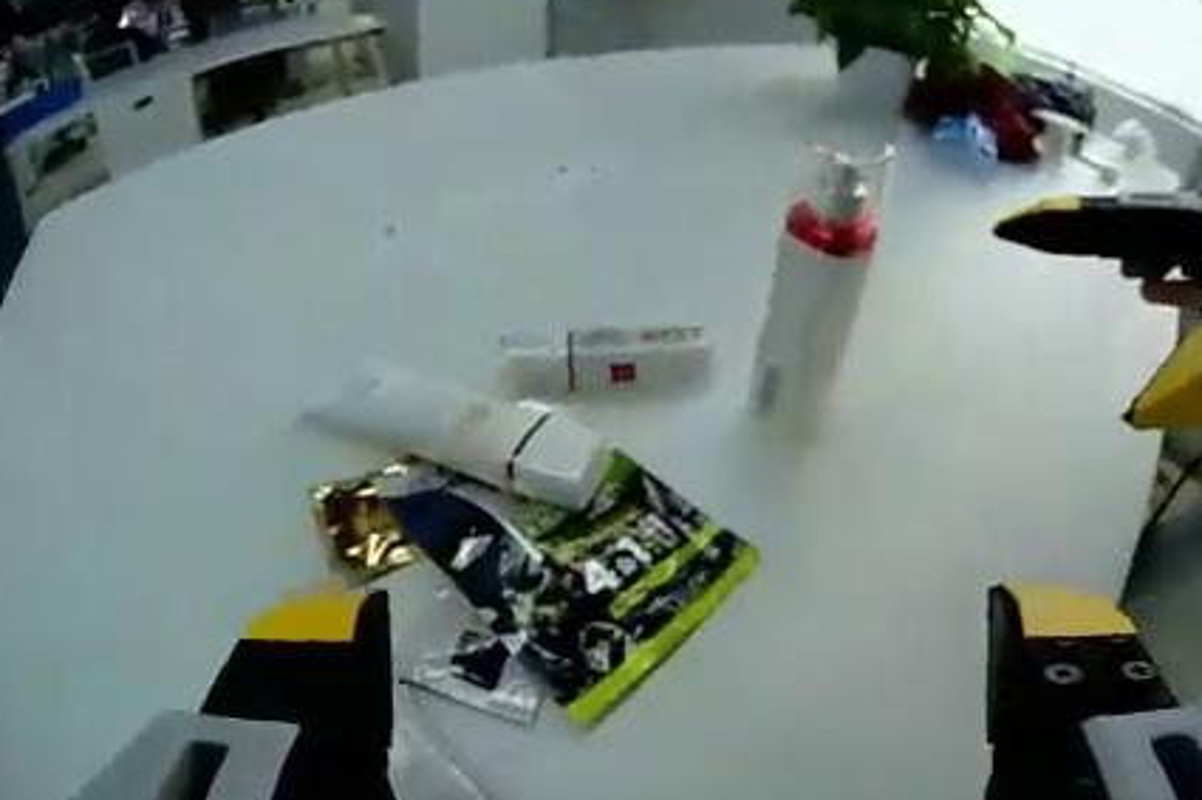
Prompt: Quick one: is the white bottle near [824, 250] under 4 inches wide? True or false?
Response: True

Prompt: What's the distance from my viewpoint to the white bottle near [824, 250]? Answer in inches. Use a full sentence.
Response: The camera sees the white bottle near [824, 250] at a depth of 10.3 inches.

